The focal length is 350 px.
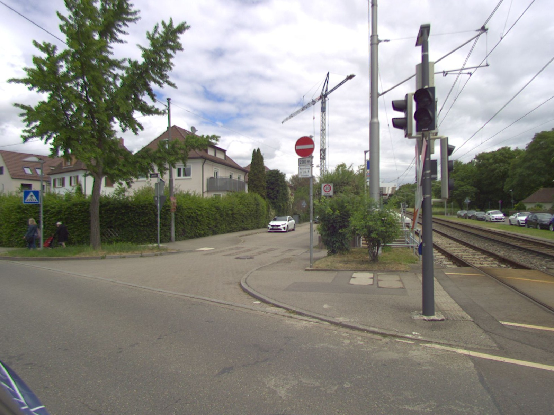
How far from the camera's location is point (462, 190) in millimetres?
78106

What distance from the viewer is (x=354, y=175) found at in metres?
17.1

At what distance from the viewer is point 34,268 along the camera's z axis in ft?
38.2

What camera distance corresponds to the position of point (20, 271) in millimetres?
10983

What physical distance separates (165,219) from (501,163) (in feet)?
259

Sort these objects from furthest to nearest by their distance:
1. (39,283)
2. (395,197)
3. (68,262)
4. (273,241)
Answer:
1. (273,241)
2. (68,262)
3. (395,197)
4. (39,283)

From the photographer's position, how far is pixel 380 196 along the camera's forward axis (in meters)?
11.6

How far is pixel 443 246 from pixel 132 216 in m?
15.5

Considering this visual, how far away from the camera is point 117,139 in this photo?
14.3 metres

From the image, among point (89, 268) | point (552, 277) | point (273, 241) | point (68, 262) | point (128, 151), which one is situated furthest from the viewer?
point (273, 241)

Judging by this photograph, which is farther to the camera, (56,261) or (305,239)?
(305,239)

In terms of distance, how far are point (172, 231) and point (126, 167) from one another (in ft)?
18.5

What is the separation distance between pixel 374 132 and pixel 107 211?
46.7ft

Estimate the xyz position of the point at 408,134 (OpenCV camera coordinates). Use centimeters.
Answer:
(195, -105, 507)

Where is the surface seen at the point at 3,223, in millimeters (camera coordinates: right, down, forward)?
(-15882, 931, 20355)

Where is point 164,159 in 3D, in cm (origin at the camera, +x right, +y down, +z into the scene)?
(-544, -227, 1683)

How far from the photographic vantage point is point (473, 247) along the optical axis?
1432cm

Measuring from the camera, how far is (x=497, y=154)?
75.4m

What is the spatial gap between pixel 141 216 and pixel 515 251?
17.4 metres

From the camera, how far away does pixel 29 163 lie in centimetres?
6076

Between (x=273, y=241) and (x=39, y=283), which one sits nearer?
(x=39, y=283)

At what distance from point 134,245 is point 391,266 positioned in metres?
14.4
